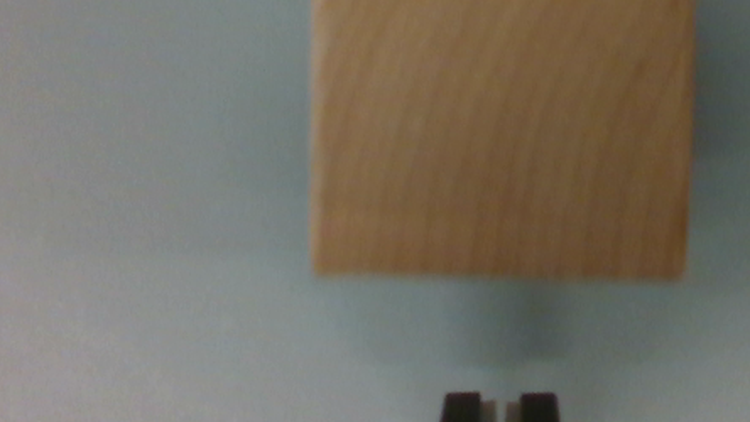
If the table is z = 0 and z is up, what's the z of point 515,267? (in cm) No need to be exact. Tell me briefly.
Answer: Measured up from the table, point 515,267 is at 4 cm.
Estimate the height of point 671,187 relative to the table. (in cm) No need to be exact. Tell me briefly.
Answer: Point 671,187 is 4 cm above the table.
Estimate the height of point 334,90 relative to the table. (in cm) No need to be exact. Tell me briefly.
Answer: Point 334,90 is 4 cm above the table.
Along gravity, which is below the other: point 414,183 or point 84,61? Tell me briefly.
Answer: Of point 414,183 and point 84,61, point 84,61 is lower.
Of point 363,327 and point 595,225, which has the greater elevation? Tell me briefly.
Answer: Of point 363,327 and point 595,225, point 595,225 is higher.
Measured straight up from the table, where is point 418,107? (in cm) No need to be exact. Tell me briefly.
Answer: Measured up from the table, point 418,107 is at 4 cm.
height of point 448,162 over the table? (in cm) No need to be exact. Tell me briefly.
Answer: Point 448,162 is 4 cm above the table.
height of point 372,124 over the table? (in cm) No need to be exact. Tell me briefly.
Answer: Point 372,124 is 4 cm above the table.
